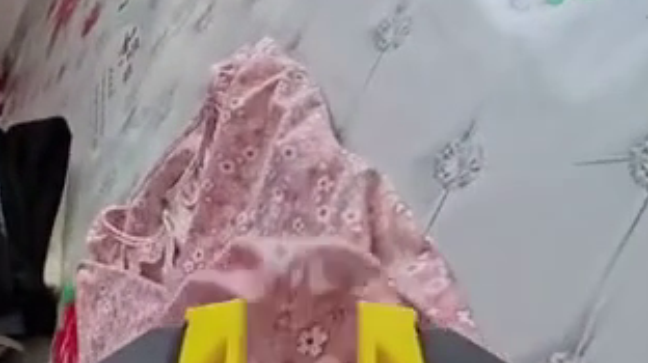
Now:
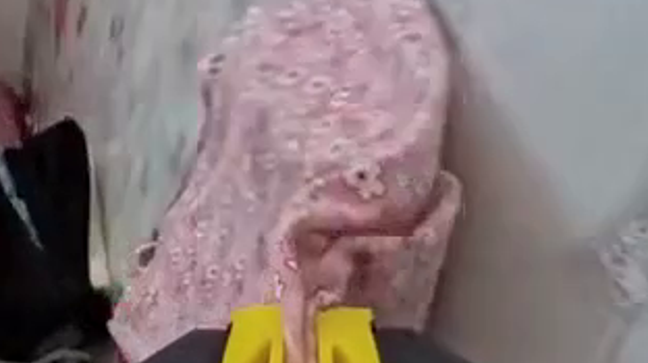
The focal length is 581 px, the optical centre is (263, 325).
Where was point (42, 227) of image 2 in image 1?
[10, 214]
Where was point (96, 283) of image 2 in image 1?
[49, 280]
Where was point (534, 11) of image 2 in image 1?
[530, 180]
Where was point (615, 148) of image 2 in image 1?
[564, 298]
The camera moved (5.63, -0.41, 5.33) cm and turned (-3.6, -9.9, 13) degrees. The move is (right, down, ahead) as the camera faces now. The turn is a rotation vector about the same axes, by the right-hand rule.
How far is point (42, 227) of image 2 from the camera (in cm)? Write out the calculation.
Same point in image 1: (10, 214)
Lens distortion: too large to triangulate
Depth by eye ≈ 80.0 cm
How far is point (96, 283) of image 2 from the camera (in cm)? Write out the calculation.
Same point in image 1: (49, 280)
Lens distortion: too large to triangulate
Depth by eye ≈ 81.4 cm
